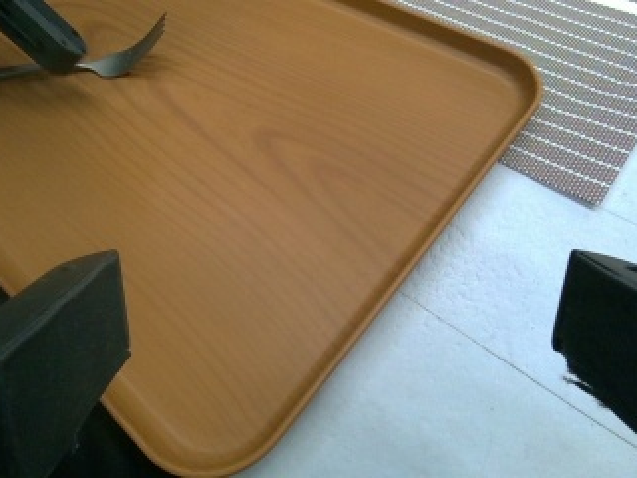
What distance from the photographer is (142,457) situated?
16.3 cm

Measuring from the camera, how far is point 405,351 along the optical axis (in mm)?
181

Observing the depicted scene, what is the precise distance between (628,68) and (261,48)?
8.46 inches

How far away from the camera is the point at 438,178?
0.22 meters

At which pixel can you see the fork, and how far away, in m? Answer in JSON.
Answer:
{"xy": [112, 60], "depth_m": 0.272}

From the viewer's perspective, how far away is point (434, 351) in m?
0.18

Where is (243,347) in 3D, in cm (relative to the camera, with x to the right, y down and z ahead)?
(-3.1, 4.5, 18.0)

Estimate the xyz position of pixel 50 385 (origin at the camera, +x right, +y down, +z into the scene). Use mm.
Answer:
(-40, 22, 63)

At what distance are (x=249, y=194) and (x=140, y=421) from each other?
4.47 inches

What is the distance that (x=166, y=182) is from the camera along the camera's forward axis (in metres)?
0.23

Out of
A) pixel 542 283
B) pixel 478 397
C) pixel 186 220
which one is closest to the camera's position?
pixel 478 397

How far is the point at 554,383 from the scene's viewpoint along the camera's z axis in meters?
0.17

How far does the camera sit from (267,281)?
195mm

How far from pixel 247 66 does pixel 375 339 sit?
18.3cm

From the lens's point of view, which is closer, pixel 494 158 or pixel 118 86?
pixel 494 158

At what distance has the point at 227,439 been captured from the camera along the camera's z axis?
0.16 m

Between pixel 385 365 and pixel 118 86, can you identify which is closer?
pixel 385 365

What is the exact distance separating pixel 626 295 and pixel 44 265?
0.23m
